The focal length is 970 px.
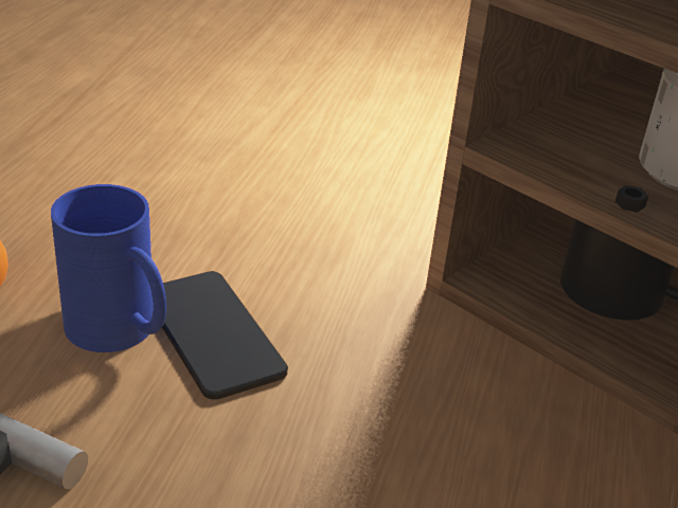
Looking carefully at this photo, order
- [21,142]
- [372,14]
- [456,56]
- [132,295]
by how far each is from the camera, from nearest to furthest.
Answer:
[132,295]
[21,142]
[456,56]
[372,14]

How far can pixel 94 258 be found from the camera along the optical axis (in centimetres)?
71.3

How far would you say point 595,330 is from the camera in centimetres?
81.0

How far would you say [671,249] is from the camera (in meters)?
0.681

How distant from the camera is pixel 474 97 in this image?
29.54 inches

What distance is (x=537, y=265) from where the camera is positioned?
882 millimetres

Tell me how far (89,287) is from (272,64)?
581 mm

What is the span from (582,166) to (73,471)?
1.444 ft

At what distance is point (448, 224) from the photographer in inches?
32.23

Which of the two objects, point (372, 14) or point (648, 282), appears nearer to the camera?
point (648, 282)

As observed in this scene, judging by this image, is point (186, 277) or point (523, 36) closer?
point (523, 36)

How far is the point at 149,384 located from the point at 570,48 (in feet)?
1.481

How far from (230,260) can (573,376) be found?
31.7 centimetres

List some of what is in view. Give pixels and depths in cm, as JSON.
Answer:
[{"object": "phone", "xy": [218, 337], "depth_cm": 77.9}, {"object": "mug", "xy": [106, 268], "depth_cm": 72.0}, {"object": "nut", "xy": [631, 198], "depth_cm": 70.6}]

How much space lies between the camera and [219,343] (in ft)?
2.534

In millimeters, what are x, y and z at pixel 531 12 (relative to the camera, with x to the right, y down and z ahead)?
(136, -171, 685)

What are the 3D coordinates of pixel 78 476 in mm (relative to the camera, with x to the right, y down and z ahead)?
(-176, 150, 655)

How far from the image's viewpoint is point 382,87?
1.203m
